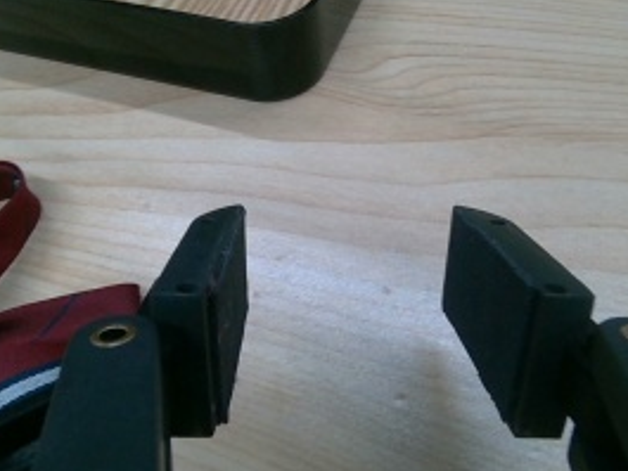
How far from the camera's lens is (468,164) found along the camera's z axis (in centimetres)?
15.1

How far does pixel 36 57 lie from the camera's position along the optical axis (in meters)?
0.193

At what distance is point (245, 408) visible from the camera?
4.74 inches

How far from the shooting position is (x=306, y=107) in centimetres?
16.8

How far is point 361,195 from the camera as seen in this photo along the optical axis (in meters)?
0.148

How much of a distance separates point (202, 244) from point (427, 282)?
69 millimetres

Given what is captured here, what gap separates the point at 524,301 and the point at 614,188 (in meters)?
0.091

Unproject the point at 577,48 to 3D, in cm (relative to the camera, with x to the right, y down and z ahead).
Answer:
(8.8, -6.3, 17.2)

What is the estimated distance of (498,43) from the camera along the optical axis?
0.577ft

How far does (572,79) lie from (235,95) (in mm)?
109

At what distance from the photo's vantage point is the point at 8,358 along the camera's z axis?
3.89 inches

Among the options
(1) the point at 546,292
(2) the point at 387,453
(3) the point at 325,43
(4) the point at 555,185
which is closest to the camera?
(1) the point at 546,292

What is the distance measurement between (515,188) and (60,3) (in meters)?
0.152

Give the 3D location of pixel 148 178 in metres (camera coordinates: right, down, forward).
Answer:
(-0.051, -0.018, 0.158)

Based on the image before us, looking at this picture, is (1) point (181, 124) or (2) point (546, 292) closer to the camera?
(2) point (546, 292)

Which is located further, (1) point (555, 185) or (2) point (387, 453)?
(1) point (555, 185)

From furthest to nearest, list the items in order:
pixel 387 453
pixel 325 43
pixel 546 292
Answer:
pixel 325 43 → pixel 387 453 → pixel 546 292

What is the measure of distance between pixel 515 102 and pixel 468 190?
38mm

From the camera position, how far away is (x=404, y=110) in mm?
164

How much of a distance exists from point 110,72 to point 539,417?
176mm

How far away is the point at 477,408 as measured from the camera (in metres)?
0.117

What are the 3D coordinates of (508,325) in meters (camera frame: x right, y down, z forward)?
(0.029, 0.014, 0.078)

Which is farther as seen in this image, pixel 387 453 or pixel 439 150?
pixel 439 150
